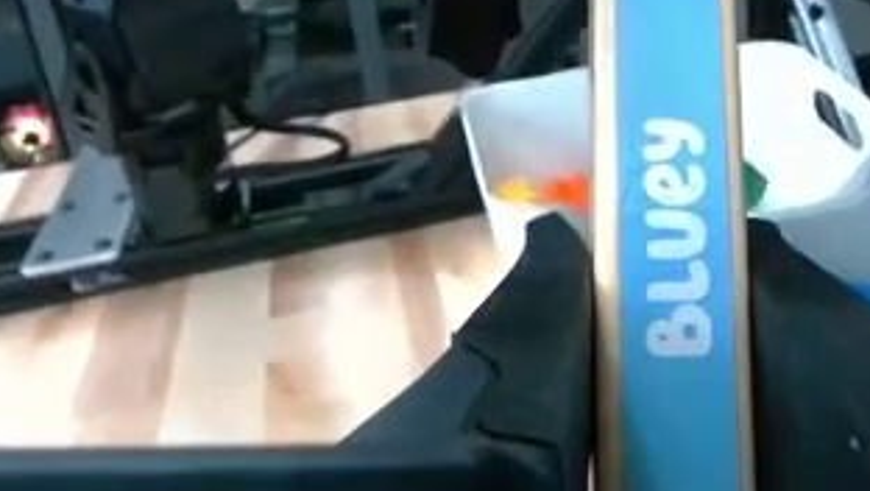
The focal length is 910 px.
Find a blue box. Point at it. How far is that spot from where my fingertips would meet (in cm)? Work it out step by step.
Where the fingertips would meet: pixel (649, 272), depth ≈ 11.0 cm
Blue box: pixel (673, 207), depth ≈ 8.8 cm
Ahead = object depth - fingertip depth = 8.8 - 11.0 = -2.2 cm
Right of the fingertips ≈ 0.0 cm
Down from the fingertips ≈ -1.0 cm
Total distance = √(ahead² + right² + down²) = √((-2.2)² + 0.0² + (-1.0)²) = 2.4 cm
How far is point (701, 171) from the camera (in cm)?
8.9
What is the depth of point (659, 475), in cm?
8.2
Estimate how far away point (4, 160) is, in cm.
185.0
